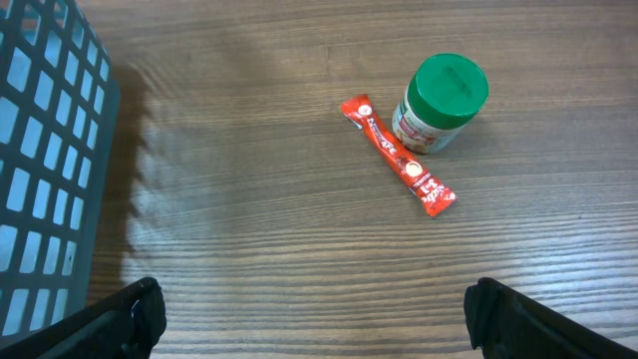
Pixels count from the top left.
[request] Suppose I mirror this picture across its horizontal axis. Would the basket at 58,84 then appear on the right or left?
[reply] left
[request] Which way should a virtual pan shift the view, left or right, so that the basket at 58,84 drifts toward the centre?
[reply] left
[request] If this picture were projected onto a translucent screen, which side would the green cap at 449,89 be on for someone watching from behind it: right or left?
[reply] left
